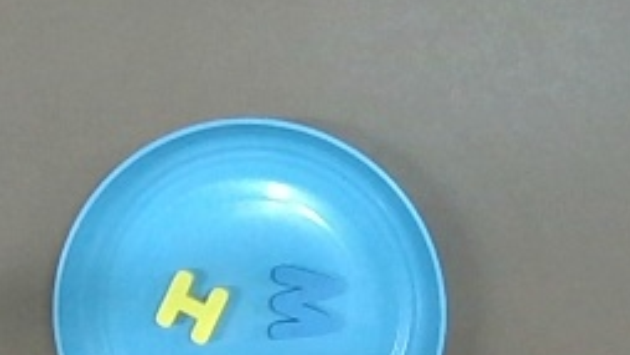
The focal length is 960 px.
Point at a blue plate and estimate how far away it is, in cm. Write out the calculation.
Position in the image: (249, 289)
Edges: (55, 312), (445, 312)
Size in the image = 445 - 55 = 390 px
Real size ~ 19.7 cm
Distance = focal length * real size / size in the image = 960 * 19.7 / 390 = 48.5 cm
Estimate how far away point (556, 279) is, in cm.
49.8
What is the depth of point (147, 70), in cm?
49.6
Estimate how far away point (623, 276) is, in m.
0.497
